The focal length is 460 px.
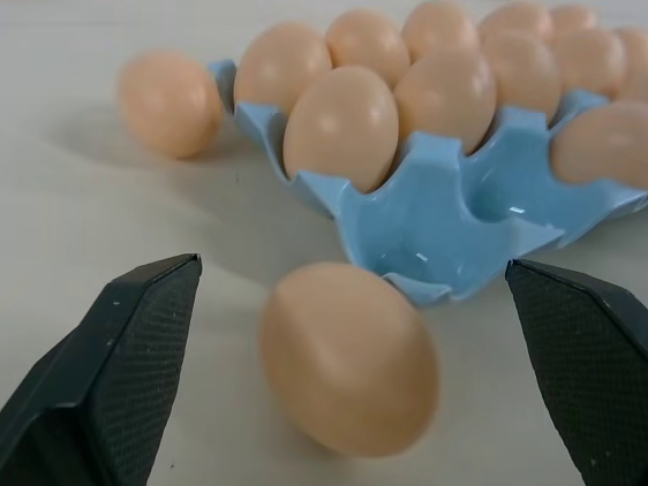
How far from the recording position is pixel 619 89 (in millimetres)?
219

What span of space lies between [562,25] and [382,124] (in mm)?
170

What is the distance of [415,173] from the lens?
0.163 meters

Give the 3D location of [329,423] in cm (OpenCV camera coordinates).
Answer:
(0.1, 3.9, 9.8)

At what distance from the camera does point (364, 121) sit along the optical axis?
15.4 centimetres

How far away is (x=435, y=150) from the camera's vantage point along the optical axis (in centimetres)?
16.2

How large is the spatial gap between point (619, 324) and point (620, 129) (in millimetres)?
139

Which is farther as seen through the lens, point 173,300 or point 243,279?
point 243,279

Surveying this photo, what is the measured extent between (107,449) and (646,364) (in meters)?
0.074

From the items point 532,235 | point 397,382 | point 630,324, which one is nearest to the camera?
point 630,324

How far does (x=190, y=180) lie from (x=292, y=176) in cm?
5.1

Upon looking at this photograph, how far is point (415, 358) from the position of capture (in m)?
0.101

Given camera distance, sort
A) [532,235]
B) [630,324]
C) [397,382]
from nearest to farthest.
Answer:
1. [630,324]
2. [397,382]
3. [532,235]

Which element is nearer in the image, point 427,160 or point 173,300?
point 173,300

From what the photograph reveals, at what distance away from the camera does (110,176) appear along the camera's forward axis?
17.5 centimetres

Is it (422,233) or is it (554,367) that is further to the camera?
(422,233)

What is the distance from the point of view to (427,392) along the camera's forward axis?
0.101m

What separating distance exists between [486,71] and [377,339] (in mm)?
129

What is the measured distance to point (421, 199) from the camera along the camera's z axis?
6.46 inches

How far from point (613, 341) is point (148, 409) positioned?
73 millimetres

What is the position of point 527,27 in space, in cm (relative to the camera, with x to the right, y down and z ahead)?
(11.0, -11.7, 24.3)

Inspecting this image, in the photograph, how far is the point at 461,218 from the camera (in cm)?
15.8

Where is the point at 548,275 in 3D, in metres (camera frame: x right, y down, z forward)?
(0.044, 0.007, 0.089)
